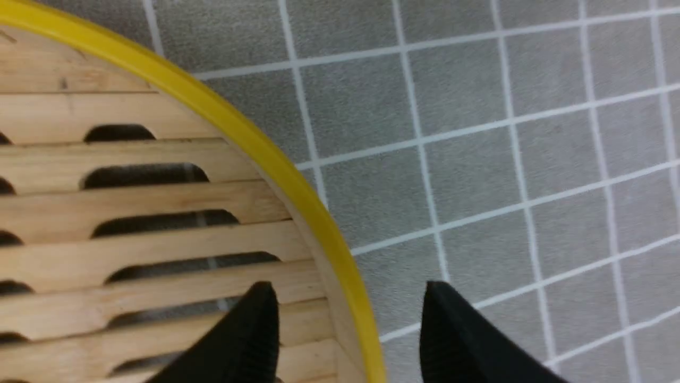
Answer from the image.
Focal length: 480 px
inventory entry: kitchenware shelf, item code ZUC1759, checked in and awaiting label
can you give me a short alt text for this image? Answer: a black two-fingered gripper hovers at the edge of a round slatted wooden piece with a yellow rim on grey tiles.
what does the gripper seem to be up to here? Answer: it looks like it's lining up to grab the round item by its rim, with one finger on either side of the edge.
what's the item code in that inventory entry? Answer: the item code is ZUC1759.
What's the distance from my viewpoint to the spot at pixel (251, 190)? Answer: Looks like 15.8 cm.
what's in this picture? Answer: it's a close view of part of a round, slatted wooden or bamboo item with a yellow rim, sitting on a grey surface with white grid lines, with two dark gripper fingers at the bottom.
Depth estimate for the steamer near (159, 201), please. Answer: Its depth is about 14.9 cm.
